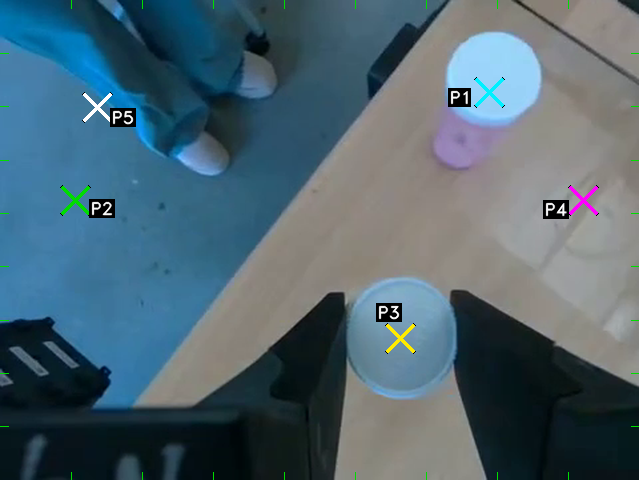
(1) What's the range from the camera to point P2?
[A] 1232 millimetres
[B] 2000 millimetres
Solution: A
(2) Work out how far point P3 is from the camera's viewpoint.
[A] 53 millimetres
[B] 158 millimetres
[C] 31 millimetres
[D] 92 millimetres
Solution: D
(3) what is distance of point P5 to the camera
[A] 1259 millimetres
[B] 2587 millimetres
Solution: A
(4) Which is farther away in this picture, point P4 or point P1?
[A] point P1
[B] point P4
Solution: B
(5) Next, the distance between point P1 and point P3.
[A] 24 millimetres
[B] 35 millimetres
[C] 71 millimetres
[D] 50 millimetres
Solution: C
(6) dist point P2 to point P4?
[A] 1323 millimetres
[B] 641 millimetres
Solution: A
